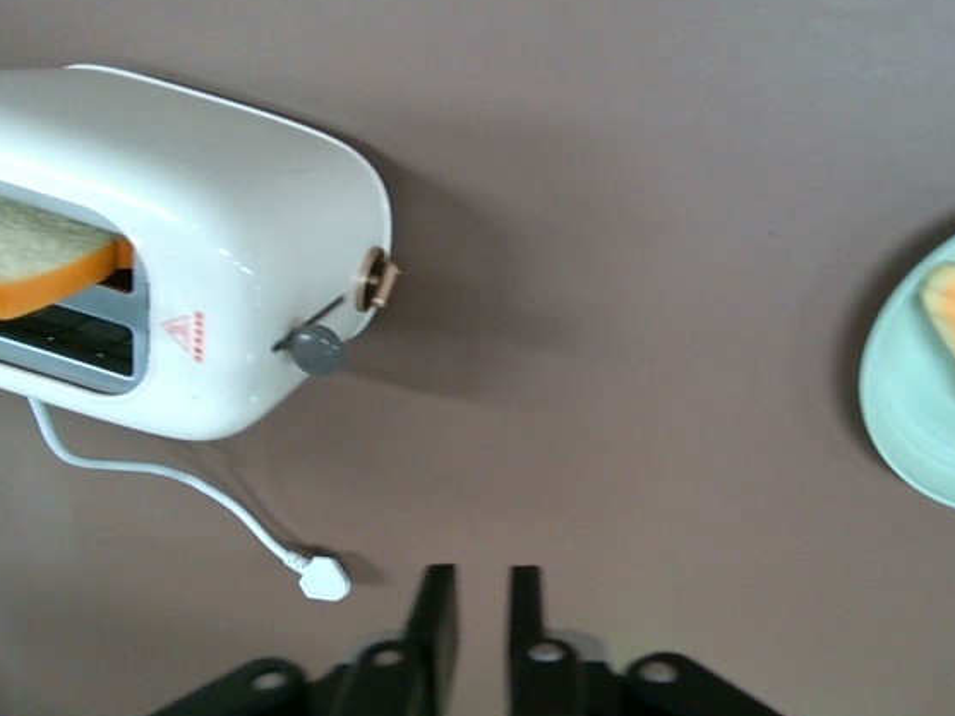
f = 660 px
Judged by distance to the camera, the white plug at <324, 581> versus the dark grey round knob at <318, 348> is farther.
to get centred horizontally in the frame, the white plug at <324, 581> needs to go right.
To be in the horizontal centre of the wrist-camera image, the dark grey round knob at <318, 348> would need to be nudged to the right.
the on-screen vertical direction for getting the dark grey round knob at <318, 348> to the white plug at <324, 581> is down
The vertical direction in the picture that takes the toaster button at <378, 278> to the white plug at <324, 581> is down.
